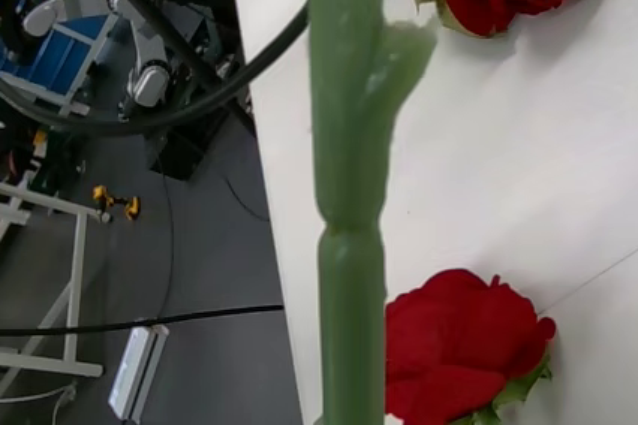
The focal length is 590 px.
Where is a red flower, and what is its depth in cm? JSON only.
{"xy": [450, 346], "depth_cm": 25.8}
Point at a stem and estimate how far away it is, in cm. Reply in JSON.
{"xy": [487, 419], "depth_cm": 26.2}
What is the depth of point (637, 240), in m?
0.266
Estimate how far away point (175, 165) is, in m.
2.693
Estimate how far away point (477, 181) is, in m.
0.351
